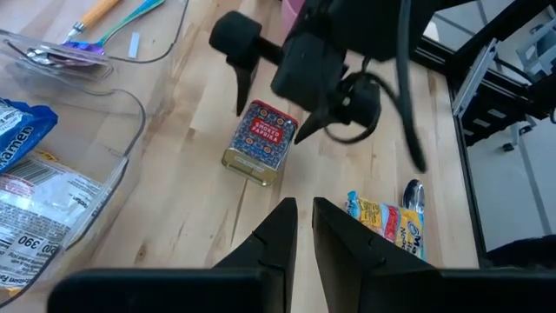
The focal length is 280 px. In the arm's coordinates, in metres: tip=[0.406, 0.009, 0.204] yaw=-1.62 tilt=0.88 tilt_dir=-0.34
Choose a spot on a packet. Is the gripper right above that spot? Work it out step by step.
Packet: pixel (393, 221)
Where the gripper would land: (222, 269)
Error right in the image ~ 0.197 m
Error up in the image ~ 0.058 m
Image right, in the arm's axes = (cos(yaw), sin(yaw)) = (cos(-1.62), sin(-1.62)) = (-0.049, -0.999)
Image up, in the arm's axes = (-sin(yaw), cos(yaw)) = (0.999, -0.049)
Move = error right * image right + error up * image up = 0.197 * (-0.049, -0.999) + 0.058 * (0.999, -0.049) = (0.048, -0.200) m
New position = tip + move = (0.406, 0.009) + (0.048, -0.200) = (0.454, -0.191) m
Length of the move = sqrt(0.048**2 + (-0.200)**2) = 0.206 m
Lined up (within 0.02 m)? 0.206 >= 0.02, so no
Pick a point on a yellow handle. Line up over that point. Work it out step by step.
Yellow handle: pixel (93, 16)
Where the gripper would land: (222, 269)
Error right in the image ~ -0.201 m
Error up in the image ~ 0.302 m
Image right, in the arm's axes = (cos(yaw), sin(yaw)) = (cos(-1.62), sin(-1.62)) = (-0.049, -0.999)
Image up, in the arm's axes = (-sin(yaw), cos(yaw)) = (0.999, -0.049)
Move = error right * image right + error up * image up = -0.201 * (-0.049, -0.999) + 0.302 * (0.999, -0.049) = (0.312, 0.186) m
New position = tip + move = (0.406, 0.009) + (0.312, 0.186) = (0.718, 0.195) m
Length of the move = sqrt(0.312**2 + 0.186**2) = 0.363 m
Lined up before the move (within 0.02 m)? 0.363 >= 0.02, so no
